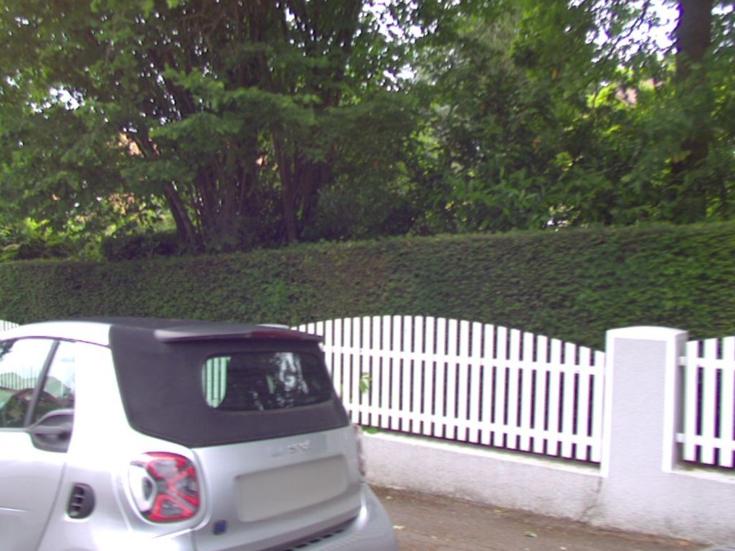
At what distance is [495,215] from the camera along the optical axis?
7497 mm

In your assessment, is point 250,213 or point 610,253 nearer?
point 610,253

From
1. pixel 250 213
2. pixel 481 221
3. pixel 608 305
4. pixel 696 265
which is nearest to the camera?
pixel 696 265

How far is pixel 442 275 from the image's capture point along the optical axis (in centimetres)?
624

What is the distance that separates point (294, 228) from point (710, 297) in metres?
5.62

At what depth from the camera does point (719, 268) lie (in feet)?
17.0

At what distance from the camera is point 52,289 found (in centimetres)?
965

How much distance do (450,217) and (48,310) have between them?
5707mm

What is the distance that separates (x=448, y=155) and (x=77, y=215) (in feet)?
15.9

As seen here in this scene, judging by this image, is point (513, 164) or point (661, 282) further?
point (513, 164)

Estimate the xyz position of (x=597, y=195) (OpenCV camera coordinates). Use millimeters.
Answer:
(2101, -714, 7062)

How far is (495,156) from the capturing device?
7.35 meters

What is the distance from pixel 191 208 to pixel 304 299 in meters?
4.29

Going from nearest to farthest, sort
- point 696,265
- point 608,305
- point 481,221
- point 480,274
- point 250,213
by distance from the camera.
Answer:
point 696,265
point 608,305
point 480,274
point 481,221
point 250,213

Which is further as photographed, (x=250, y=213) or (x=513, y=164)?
(x=250, y=213)

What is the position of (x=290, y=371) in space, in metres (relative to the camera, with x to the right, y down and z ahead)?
(-0.34, 0.40, 3.08)

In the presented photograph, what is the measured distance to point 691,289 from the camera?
527cm

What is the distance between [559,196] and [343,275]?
2.26 m

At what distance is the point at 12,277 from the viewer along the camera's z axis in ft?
33.6

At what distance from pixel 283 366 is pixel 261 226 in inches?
271

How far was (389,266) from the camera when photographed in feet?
21.4

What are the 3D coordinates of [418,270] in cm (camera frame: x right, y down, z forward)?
(43, -4, 638)

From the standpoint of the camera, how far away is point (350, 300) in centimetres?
674
